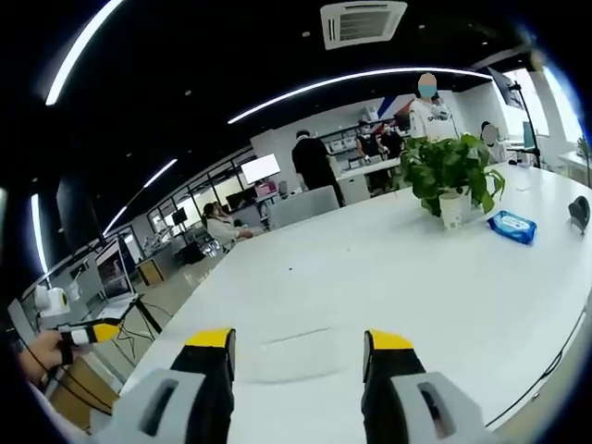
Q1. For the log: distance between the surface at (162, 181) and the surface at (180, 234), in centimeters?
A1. 162.7

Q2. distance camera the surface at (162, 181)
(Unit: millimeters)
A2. 4189

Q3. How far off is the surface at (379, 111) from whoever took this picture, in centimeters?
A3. 351.7

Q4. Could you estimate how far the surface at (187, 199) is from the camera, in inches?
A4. 172.6

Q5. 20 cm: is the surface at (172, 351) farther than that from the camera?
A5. Yep.

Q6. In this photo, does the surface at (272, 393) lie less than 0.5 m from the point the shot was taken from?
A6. Yep.

